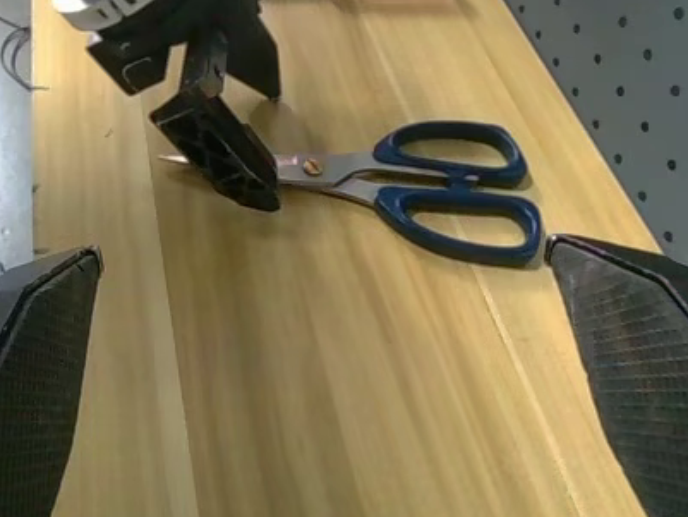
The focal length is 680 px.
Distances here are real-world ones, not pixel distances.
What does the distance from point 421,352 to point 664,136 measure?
0.511ft

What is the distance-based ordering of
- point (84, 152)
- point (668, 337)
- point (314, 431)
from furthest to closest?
point (84, 152) → point (314, 431) → point (668, 337)

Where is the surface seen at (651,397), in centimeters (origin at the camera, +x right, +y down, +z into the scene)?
(3.6, 1.6, 8.5)

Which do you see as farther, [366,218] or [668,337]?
[366,218]

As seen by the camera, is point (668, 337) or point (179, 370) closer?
point (668, 337)

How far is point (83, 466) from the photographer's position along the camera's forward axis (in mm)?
234

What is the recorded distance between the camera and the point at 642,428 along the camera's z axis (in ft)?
0.287

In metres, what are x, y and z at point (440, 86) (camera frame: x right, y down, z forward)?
(0.053, -0.095, 0.378)

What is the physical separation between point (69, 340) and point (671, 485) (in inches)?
2.93

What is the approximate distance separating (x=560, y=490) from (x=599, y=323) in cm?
19.0

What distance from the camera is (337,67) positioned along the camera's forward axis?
0.371m

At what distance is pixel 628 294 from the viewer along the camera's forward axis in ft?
0.295

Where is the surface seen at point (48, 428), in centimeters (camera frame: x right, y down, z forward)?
(-3.5, 2.0, 7.9)

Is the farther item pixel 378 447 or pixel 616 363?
pixel 378 447

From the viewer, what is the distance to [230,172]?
0.276 meters

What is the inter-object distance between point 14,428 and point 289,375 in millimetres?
202

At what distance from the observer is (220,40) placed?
25.3 centimetres

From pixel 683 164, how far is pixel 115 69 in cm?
25.1

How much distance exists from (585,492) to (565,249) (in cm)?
19.1

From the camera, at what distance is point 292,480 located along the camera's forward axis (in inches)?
9.76

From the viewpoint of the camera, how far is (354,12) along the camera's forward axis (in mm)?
401

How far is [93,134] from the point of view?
313 mm

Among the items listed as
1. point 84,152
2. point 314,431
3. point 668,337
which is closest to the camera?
point 668,337
